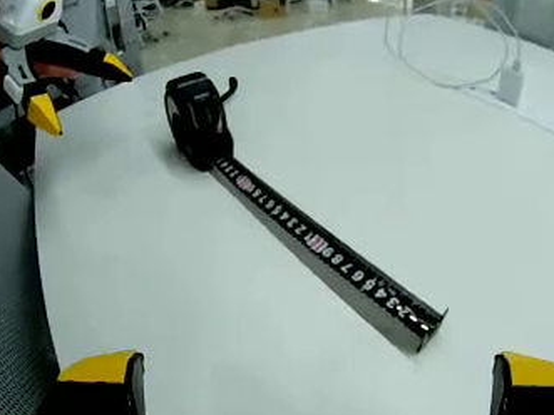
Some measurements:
**For the spot at <87, 164> and the spot at <225, 215>, how much farther from the camera is the first? No need to be exact.**
9 cm

**For the spot at <186, 189> and the spot at <292, 338>, how much farther from the camera is the first? No need to be exact.**
12 cm

**For the spot at <499, 46> and the spot at <551, 313>, how much farther from the camera is the first? No need to be exact.**
47 cm

**distance camera the spot at <415, 144>
No need to be exact.**
35 cm

**Measure the spot at <186, 189> to the spot at <415, 144>, straight line. No need to be exact.**
24 cm

